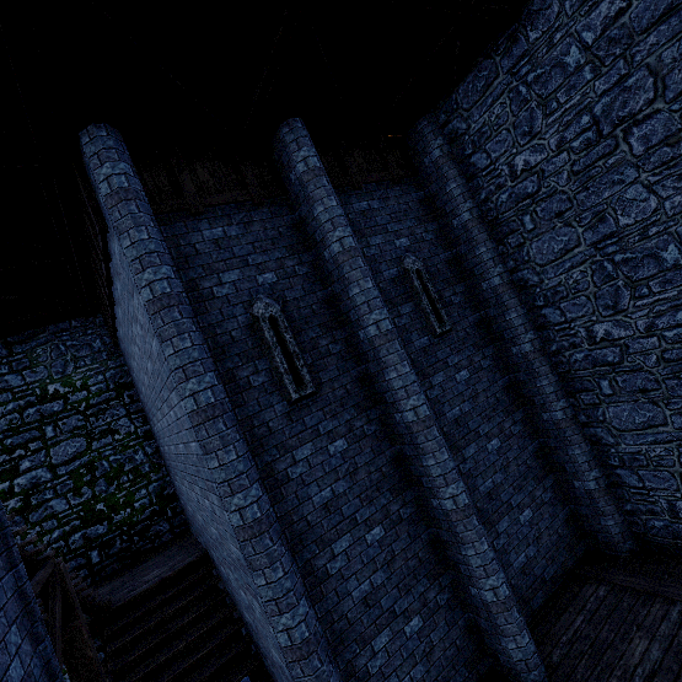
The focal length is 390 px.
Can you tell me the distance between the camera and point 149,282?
193 inches

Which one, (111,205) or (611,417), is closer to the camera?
(111,205)

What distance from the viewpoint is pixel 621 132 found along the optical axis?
19.8 feet

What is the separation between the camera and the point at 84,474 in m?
10.6

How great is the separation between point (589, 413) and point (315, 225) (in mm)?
6453

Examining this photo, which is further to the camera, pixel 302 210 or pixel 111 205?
pixel 302 210

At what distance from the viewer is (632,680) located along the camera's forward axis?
5710mm

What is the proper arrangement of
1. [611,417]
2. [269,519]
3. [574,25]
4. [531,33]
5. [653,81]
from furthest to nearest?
[611,417] → [531,33] → [574,25] → [653,81] → [269,519]

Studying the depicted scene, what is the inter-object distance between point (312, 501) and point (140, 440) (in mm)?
7671

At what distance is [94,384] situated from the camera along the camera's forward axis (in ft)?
36.7

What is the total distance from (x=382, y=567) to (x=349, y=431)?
213 centimetres

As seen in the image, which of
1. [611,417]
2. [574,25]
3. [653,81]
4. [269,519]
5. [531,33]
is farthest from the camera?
[611,417]

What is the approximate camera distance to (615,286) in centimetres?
681

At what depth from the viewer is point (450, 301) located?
27.6 ft

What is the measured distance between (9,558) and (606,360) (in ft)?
29.5

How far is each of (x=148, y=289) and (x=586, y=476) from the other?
8666mm

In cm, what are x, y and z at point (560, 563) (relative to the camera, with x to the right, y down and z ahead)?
(439, 443, 804)

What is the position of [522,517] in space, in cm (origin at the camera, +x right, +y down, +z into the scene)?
(356, 346, 787)

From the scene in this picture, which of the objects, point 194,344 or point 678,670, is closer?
point 194,344

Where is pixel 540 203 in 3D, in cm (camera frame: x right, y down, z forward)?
(368, -256, 733)

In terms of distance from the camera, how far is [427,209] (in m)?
8.79

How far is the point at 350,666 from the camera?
5681 mm

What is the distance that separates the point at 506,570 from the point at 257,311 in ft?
21.4
